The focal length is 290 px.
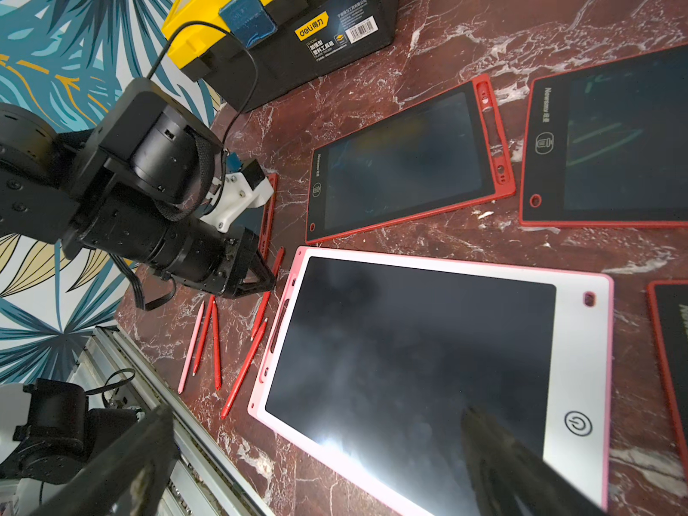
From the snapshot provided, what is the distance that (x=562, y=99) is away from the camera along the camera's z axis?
27.5cm

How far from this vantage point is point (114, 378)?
0.462m

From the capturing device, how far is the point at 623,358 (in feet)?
0.666

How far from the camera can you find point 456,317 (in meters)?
0.252

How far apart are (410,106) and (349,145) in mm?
83

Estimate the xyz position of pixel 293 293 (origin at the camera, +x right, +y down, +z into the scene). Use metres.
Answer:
(-0.063, 0.039, 0.343)

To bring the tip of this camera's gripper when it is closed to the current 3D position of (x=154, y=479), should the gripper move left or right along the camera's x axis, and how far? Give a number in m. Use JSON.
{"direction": "left", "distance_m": 0.046}

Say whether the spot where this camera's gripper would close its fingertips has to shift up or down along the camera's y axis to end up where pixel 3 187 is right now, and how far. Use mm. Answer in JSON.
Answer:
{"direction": "up", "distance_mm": 87}

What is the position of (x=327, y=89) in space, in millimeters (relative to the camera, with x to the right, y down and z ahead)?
(-30, -253, 463)

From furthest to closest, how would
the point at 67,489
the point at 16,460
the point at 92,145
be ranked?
the point at 16,460 > the point at 92,145 > the point at 67,489

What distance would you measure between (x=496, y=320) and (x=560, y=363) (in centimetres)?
4.4

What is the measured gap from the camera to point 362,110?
402 millimetres

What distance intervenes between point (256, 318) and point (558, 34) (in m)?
0.426

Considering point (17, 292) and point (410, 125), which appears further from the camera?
point (17, 292)

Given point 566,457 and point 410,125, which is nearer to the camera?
point 566,457

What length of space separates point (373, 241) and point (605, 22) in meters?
0.276

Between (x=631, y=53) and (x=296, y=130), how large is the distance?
376mm

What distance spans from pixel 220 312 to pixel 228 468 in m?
0.176

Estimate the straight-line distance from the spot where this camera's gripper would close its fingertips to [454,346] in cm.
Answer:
17.9

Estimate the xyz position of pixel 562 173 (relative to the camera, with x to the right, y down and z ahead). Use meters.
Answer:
(0.175, -0.064, 0.254)

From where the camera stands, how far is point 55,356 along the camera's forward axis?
0.525 metres

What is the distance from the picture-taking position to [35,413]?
10.87 inches

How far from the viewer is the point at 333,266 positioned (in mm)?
329

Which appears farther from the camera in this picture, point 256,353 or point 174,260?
point 256,353

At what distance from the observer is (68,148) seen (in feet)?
0.637

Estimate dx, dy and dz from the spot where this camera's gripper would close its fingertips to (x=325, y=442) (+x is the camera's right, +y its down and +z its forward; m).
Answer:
(-0.009, 0.107, 0.170)

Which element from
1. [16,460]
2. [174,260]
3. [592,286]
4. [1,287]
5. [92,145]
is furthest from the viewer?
[1,287]
